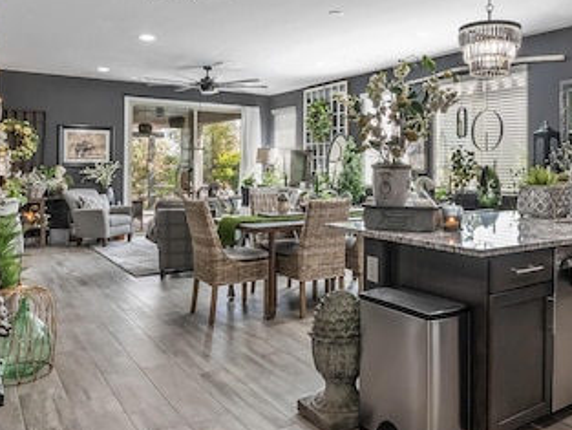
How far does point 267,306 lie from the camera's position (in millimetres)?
4761

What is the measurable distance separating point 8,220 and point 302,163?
279 inches

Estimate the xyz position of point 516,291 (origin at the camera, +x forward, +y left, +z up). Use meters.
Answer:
(2.41, -1.05, -0.35)

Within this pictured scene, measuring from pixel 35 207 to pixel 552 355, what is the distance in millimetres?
8220

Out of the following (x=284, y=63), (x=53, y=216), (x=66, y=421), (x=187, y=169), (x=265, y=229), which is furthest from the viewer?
(x=187, y=169)

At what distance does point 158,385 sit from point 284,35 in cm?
428

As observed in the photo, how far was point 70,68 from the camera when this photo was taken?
29.6ft

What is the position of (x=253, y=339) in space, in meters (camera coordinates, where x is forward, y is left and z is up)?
(4.21, 0.22, -0.91)

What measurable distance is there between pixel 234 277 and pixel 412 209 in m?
2.25

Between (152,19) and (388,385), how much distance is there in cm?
469

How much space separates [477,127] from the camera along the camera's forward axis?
6545mm

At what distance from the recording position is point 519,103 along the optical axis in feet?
19.6

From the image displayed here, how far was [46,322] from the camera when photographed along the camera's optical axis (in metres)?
4.04

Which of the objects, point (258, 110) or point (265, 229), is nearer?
point (265, 229)

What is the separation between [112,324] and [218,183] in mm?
6130

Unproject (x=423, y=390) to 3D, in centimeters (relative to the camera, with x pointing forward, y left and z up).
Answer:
(233, -59, -74)

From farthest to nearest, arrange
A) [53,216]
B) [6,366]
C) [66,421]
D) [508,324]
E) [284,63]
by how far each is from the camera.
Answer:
[53,216]
[284,63]
[6,366]
[66,421]
[508,324]

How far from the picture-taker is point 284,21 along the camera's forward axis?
5.68 m

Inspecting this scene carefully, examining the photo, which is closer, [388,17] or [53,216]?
[388,17]

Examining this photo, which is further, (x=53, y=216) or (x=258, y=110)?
(x=258, y=110)

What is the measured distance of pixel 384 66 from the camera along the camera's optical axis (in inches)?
315

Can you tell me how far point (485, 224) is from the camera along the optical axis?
3173 mm

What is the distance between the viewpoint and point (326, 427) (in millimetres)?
2732
